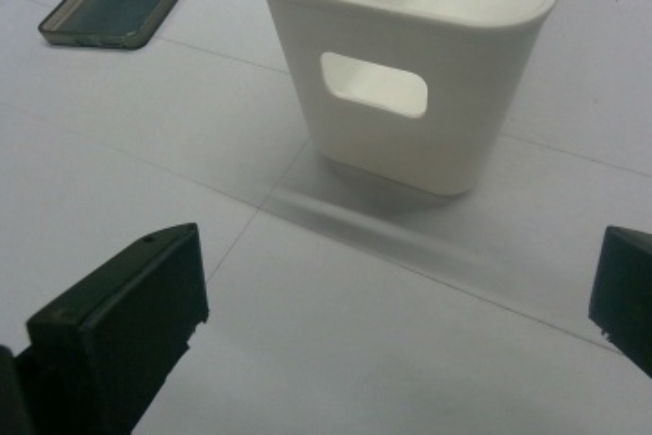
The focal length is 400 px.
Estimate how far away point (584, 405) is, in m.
0.142
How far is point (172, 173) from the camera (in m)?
0.211
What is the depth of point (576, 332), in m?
0.155
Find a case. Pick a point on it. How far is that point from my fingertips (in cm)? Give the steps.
Where the fingertips would meet: pixel (390, 240), depth ≈ 11.2 cm
Case: pixel (104, 20), depth ≈ 27.7 cm
Forward = object depth − fingertip depth = 27.7 − 11.2 = 16.5 cm
Right of the fingertips ≈ -19.0 cm
Down from the fingertips ≈ -14.6 cm
Straight-line distance = √(forward² + right² + down²) = √(16.5² + (-19.0)² + (-14.6)²) = 29.1 cm
